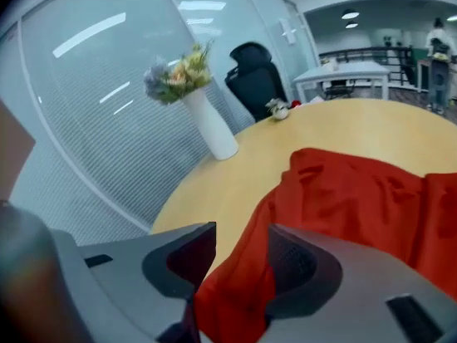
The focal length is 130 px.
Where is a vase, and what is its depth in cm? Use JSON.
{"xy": [213, 128], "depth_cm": 37.2}
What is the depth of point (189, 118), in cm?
79.8
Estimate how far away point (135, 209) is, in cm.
65.3
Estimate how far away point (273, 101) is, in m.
0.485
